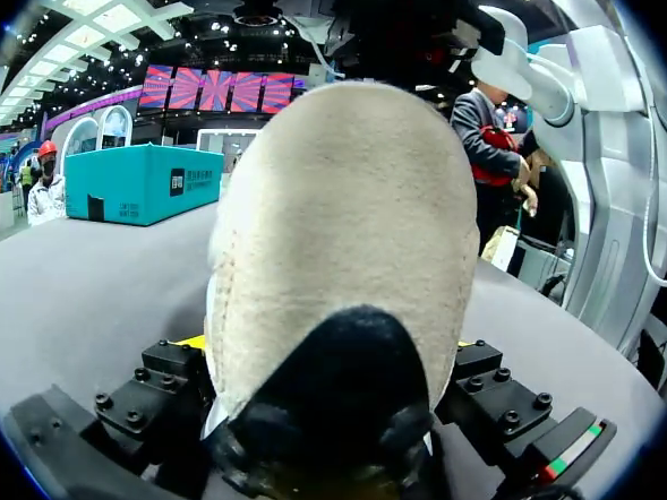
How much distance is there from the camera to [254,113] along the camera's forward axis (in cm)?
429.3

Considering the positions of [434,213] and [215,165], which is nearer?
[434,213]

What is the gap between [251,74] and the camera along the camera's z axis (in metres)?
3.931

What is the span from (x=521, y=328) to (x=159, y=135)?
231.17 inches

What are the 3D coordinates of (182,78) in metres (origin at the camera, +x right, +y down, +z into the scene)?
(-3.263, -3.702, 3.397)

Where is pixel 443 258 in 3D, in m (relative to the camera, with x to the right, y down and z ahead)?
(0.023, 0.002, 0.047)

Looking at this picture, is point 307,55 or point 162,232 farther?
point 307,55

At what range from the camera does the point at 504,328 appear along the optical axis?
0.571 ft

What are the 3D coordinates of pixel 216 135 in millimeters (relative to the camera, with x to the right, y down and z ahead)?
(-2372, -2330, 4056)

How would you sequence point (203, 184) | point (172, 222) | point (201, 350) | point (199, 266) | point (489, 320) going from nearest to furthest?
point (201, 350) < point (489, 320) < point (199, 266) < point (172, 222) < point (203, 184)

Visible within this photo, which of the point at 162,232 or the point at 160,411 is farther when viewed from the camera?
the point at 162,232

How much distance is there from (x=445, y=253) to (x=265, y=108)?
17.839 feet

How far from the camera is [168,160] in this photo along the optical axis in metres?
0.342

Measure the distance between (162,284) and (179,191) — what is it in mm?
326

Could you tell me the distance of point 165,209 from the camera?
0.372 meters

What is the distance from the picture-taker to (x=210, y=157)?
52.5 cm

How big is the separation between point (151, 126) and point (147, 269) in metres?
5.720

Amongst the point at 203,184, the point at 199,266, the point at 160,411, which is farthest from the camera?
the point at 203,184

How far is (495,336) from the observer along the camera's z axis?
16.2 cm

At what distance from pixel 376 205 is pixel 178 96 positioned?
5.838 meters

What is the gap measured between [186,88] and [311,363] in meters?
5.851

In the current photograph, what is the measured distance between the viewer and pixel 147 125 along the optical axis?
3498 mm

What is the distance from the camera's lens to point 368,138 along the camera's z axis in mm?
44
